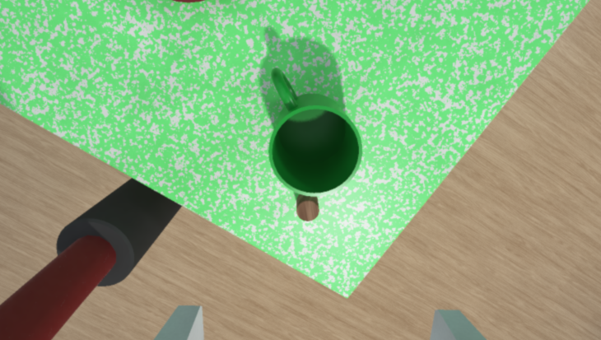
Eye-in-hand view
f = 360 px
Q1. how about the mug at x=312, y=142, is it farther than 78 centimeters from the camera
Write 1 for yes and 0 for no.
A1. 0

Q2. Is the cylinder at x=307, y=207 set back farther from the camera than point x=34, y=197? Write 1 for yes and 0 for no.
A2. 0

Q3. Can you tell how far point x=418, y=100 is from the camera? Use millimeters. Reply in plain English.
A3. Point x=418, y=100 appears at a camera distance of 386 millimeters.

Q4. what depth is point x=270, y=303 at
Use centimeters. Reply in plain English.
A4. Seen from the camera, point x=270, y=303 lies at a depth of 126.6 centimeters.

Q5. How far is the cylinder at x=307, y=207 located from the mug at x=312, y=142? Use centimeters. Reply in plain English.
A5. As the crow flies, the cylinder at x=307, y=207 to the mug at x=312, y=142 is 7.1 centimeters.

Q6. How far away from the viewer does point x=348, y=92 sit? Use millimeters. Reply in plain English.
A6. The distance from the camera to point x=348, y=92 is 384 millimeters.

